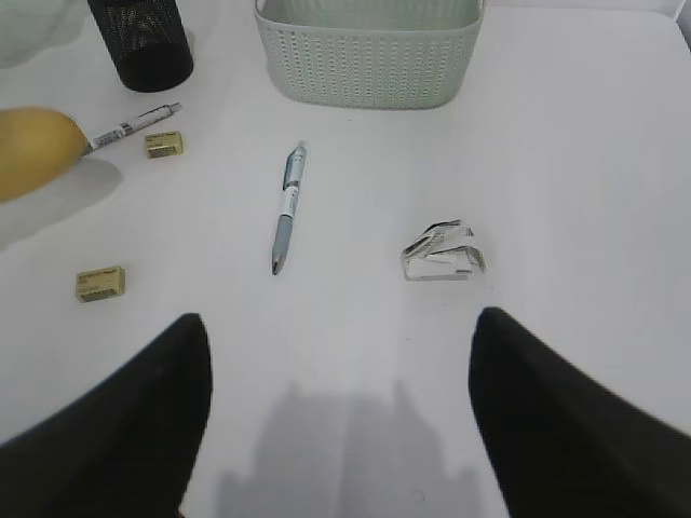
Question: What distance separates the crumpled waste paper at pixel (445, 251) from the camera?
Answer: Roughly 40 centimetres.

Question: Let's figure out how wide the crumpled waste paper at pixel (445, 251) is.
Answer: 6 centimetres

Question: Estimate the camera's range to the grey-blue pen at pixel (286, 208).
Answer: Around 43 centimetres.

